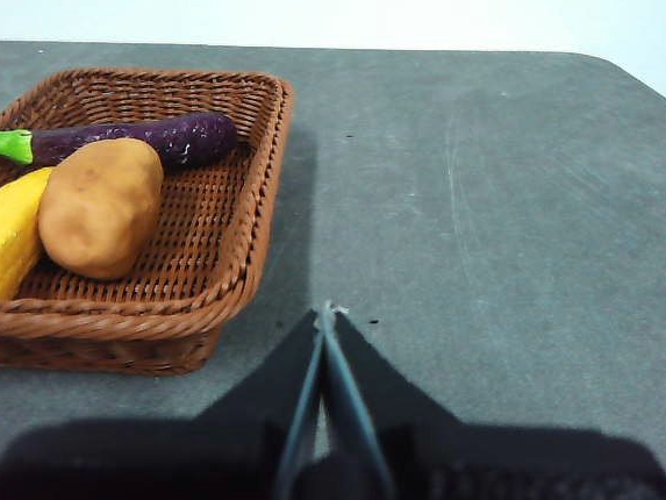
To blur out the orange-brown potato for privacy, which half of the image can stay sharp, left or right?
Right
Splitting the image down the middle and listing items per half, on which half's list, right or left, does the orange-brown potato not appear?
Right
